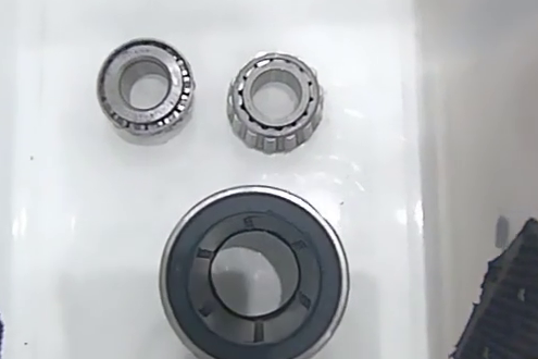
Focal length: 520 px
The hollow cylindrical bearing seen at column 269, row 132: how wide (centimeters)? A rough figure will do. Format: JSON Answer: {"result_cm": 4}
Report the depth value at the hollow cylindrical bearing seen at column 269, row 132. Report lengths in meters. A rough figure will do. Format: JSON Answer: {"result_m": 0.20}
